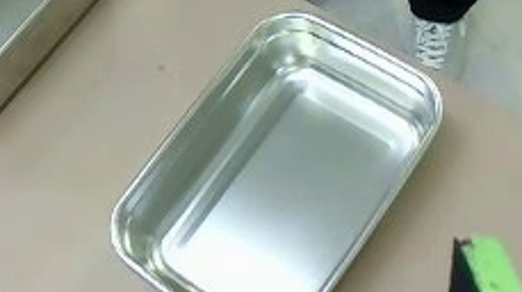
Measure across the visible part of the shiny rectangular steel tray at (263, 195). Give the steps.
Actual size ~ 13.0 cm
Edge pixels: (193, 109), (365, 236)
Size in pixels = sqrt((365 - 193)**2 + (236 - 109)**2) = 214 px
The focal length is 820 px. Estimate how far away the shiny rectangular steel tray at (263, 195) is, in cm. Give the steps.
Distance from the camera = focal length * actual size / size in pixels = 820 * 13.0 / 214 = 49.8 cm
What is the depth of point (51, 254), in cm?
51.4
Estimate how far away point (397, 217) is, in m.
0.477
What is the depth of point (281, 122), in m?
0.528
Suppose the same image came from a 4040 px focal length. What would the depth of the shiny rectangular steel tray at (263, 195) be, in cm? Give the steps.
Distance from the camera = focal length * actual size / size in pixels = 4040 * 13.0 / 214 = 245.4 cm
